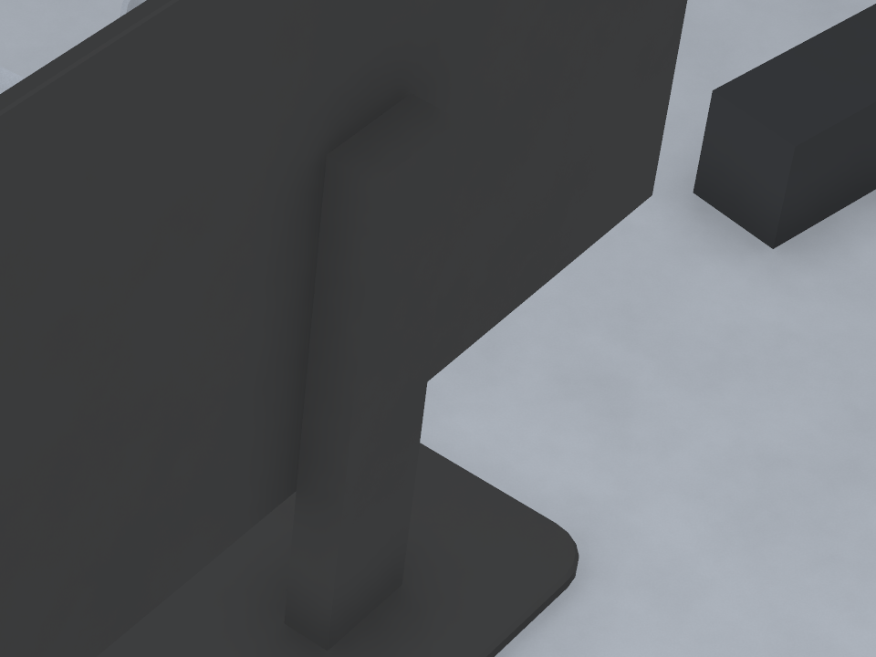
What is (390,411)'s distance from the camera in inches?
52.64

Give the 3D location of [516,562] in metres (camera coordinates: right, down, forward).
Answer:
(0.037, 0.109, 1.456)

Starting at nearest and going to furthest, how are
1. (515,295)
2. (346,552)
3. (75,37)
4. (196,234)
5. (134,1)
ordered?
(196,234) < (346,552) < (515,295) < (134,1) < (75,37)

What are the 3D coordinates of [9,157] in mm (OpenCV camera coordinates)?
(-144, -57, 1053)

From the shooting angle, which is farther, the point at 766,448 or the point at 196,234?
the point at 766,448

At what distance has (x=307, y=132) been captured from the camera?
1217mm

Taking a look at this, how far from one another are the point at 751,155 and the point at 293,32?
52.0cm

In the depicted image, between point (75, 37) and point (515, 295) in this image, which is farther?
point (75, 37)

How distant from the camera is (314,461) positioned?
134.0 centimetres

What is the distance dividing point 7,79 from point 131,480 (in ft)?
1.42

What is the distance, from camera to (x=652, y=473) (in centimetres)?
152.4

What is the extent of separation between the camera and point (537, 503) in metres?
1.50

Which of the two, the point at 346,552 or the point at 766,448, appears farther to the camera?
the point at 766,448

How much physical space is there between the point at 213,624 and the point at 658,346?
30.8 centimetres

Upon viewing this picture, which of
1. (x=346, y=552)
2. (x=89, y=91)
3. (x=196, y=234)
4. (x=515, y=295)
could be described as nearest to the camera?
(x=89, y=91)

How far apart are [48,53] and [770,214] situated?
407mm

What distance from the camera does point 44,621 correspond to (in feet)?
4.03

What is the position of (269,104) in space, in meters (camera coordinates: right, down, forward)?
(-0.063, -0.084, 1.182)

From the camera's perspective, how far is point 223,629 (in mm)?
1408

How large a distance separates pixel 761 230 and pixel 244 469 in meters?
0.45

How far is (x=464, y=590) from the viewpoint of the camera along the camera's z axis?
4.723 feet

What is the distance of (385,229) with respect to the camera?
125.1cm

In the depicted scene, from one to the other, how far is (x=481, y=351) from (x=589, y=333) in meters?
0.06
